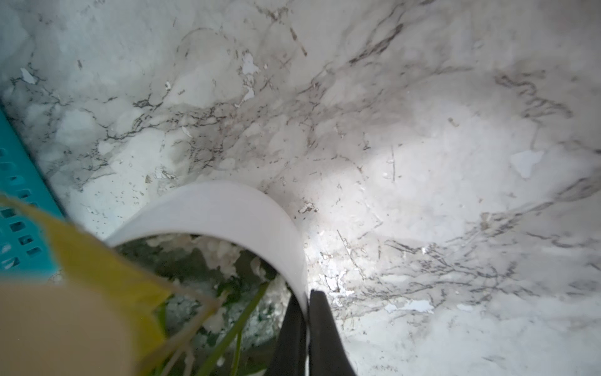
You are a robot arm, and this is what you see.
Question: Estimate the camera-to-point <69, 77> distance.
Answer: 15.2cm.

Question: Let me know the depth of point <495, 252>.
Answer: 13.1cm.

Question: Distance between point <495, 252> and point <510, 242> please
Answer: 1.0cm.

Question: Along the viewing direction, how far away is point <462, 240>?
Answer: 13.3cm.

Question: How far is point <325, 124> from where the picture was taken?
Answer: 12.9cm.

